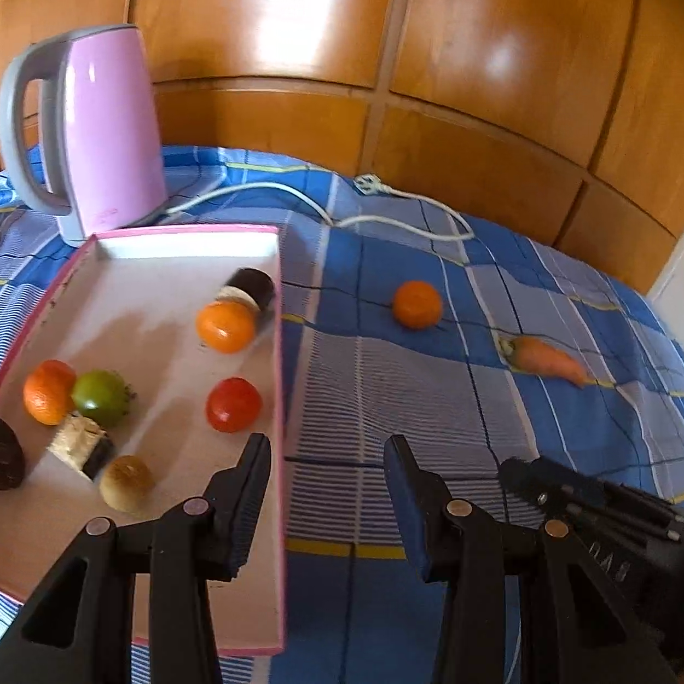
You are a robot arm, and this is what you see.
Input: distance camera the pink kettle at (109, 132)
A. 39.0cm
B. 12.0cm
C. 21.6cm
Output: C.
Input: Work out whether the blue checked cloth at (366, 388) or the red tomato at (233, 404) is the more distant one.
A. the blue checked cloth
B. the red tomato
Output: A.
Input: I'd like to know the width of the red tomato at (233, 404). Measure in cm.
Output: 2.8cm.
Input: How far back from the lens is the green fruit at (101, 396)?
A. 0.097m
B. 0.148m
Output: B.
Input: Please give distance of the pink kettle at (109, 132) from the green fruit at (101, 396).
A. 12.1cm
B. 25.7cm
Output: B.
